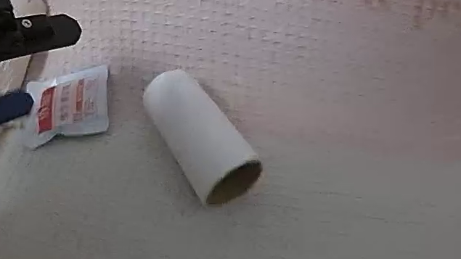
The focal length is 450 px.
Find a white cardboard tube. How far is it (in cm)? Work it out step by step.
Location: (218, 163)
Endpoints: (172, 153), (227, 117)
Size in the image = sqrt((227 - 172)^2 + (153 - 117)^2) = 66 px
True size: about 4.6 cm
Depth = focal length * true size / size in the image = 450 * 4.6 / 66 = 31.4 cm
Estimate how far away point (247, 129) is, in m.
0.35
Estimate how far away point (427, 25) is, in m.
0.32
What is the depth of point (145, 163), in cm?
32.3
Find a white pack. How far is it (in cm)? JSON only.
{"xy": [70, 104], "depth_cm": 33.9}
